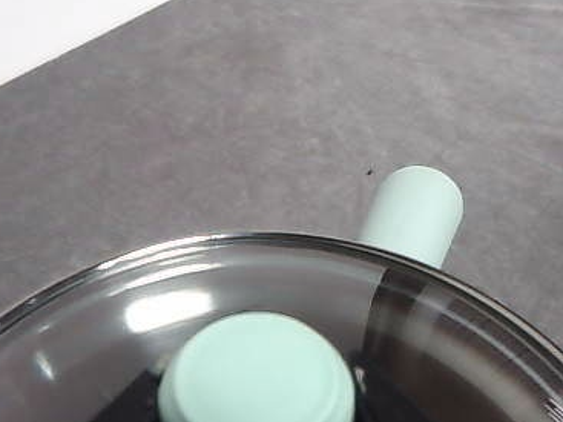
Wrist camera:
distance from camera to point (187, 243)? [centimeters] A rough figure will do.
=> Approximately 19 centimeters
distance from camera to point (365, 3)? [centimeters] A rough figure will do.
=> Approximately 64 centimeters
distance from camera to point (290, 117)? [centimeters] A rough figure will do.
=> Approximately 50 centimeters
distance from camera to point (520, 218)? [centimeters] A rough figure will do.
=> Approximately 42 centimeters
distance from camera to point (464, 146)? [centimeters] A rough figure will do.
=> Approximately 48 centimeters
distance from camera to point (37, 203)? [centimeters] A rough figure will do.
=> Approximately 42 centimeters
